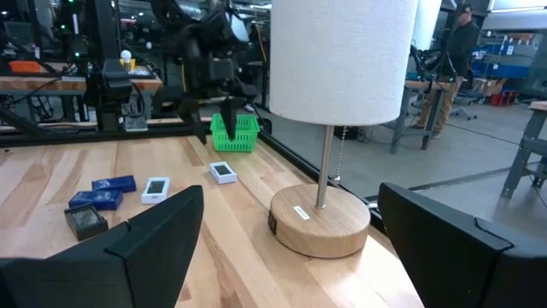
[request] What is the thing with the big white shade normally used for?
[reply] Lighting a room
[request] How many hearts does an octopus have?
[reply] An octopus has three hearts.
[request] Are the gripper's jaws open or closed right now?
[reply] Open
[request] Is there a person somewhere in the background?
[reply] Yes
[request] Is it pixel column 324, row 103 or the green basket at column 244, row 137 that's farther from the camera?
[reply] The green basket at column 244, row 137
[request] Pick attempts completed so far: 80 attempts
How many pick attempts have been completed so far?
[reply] 80 pick attempts have been completed so far.
